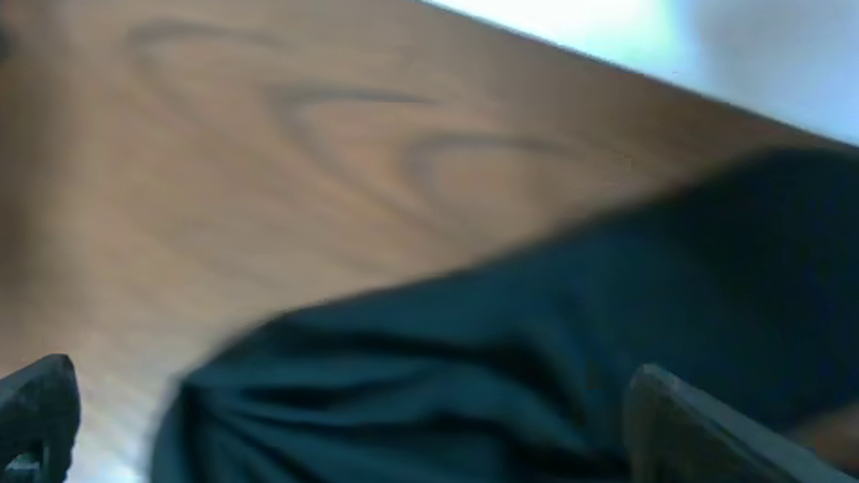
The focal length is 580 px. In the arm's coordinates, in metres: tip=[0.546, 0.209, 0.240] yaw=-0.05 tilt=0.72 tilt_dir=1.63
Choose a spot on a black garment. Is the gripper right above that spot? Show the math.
Black garment: at (415, 401)
Spot straight below the gripper: (395, 379)
Error right in the picture ≈ 0.011 m
Error up in the picture ≈ -0.011 m
Picture right, in the arm's axes = (cos(yaw), sin(yaw)) = (cos(-0.05), sin(-0.05)) = (0.999, -0.050)
Picture up, in the arm's axes = (-sin(yaw), cos(yaw)) = (0.050, 0.999)
Move = error right · picture right + error up · picture up = 0.011 · (0.999, -0.050) + (-0.011) · (0.050, 0.999) = (0.010, -0.012) m
Target = tip + move = (0.546, 0.209) + (0.010, -0.012) = (0.556, 0.197) m
Distance to move = √(0.010² + (-0.012)²) = 0.016 m
Lined up (within 0.02 m)? 0.016 < 0.02, so yes
